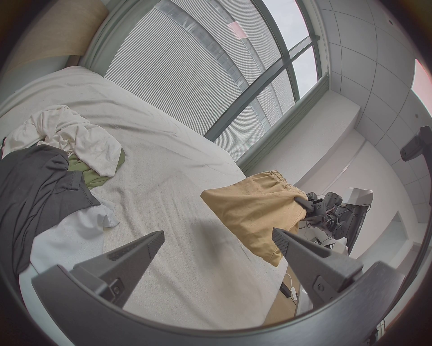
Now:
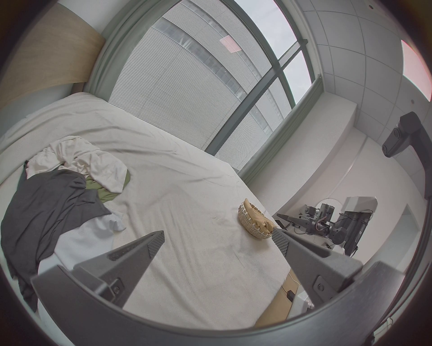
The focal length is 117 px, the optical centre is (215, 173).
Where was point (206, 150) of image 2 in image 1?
[205, 136]
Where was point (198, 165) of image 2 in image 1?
[199, 149]
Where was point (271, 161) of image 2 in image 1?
[269, 153]
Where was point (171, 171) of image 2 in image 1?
[172, 154]
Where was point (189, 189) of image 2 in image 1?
[192, 175]
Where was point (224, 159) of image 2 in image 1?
[223, 147]
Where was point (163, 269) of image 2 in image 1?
[169, 273]
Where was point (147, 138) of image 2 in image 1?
[145, 116]
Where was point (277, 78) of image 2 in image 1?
[285, 70]
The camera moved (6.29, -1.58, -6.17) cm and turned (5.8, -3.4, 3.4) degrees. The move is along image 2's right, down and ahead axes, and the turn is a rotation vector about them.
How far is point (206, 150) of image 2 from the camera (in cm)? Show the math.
In image 1: (205, 136)
Lens distortion: small
Corrected for the turn = (205, 136) rotated by (-5.8, 3.4, -3.4) degrees = (210, 149)
Disparity in x = 210 - 206 = 4 px, too small to triangulate
Depth ≈ 165.6 cm
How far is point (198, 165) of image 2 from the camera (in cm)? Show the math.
In image 1: (199, 149)
Lens distortion: small
Corrected for the turn = (199, 149) rotated by (-5.8, 3.4, -3.4) degrees = (205, 162)
Disparity in x = 205 - 198 = 7 px, too small to triangulate
Depth ≈ 94.6 cm
